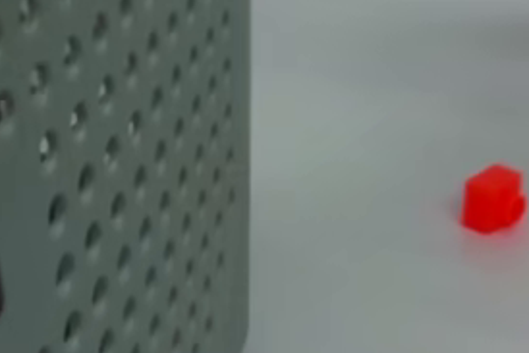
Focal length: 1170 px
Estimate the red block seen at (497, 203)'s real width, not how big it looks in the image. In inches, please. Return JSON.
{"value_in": 0.7}
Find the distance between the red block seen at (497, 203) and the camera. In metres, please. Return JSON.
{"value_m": 0.349}
